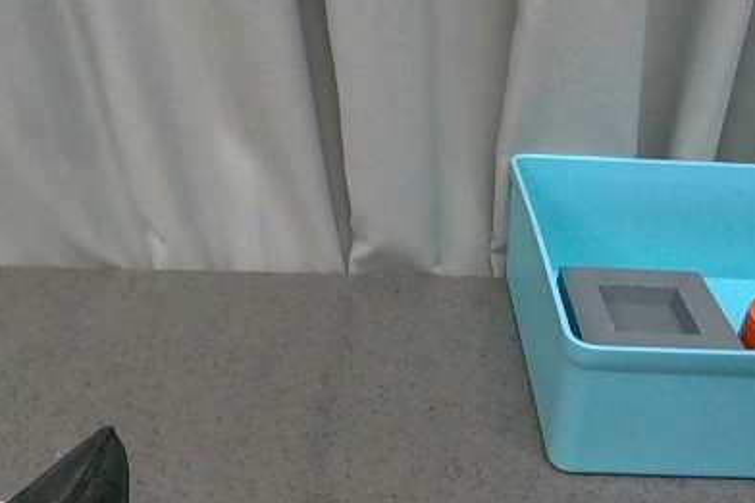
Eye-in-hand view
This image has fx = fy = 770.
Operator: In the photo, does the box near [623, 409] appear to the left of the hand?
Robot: Nope
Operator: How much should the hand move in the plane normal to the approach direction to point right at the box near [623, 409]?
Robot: Move the gripper 12.9 cm to the right and 19.1 cm down.
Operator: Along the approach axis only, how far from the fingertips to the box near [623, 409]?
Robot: 25.3 cm ahead.
